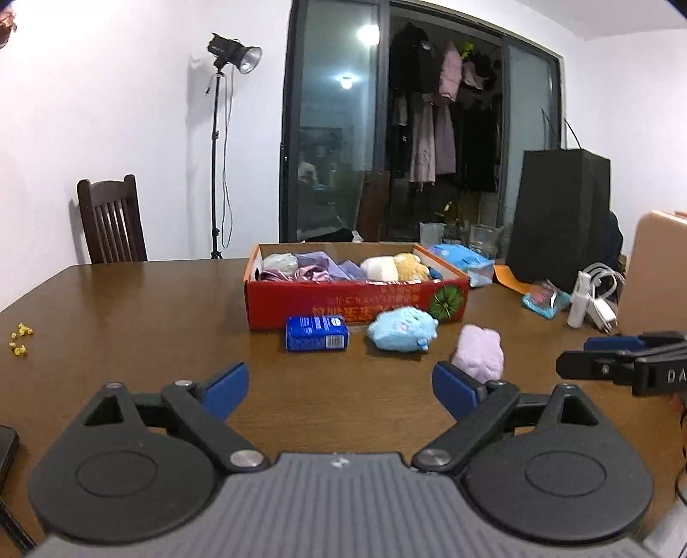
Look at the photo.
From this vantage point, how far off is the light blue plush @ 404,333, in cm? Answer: approximately 36.7 centimeters
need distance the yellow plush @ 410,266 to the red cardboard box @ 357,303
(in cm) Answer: approximately 17.9 centimeters
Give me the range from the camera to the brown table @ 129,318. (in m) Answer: approximately 0.417 meters
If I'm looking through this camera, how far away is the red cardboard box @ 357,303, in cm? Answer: approximately 42.0 centimeters
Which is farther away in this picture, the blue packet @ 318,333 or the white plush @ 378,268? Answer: the white plush
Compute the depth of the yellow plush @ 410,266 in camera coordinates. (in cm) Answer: approximately 55.7 centimeters
